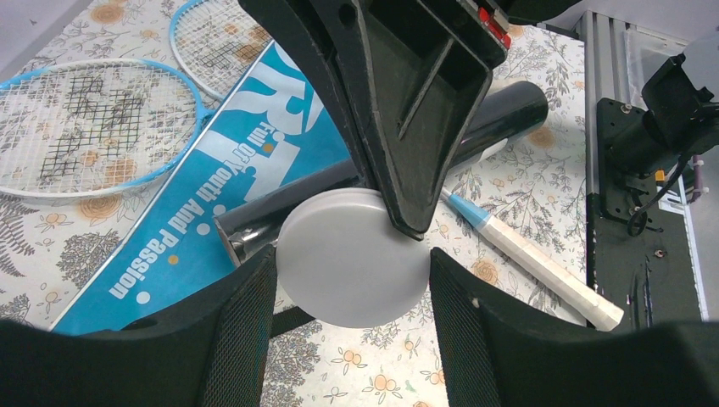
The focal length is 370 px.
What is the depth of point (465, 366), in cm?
9.6
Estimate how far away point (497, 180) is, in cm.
44.7
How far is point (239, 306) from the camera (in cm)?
9.6
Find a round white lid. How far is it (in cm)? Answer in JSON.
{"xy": [353, 266], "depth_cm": 13.9}
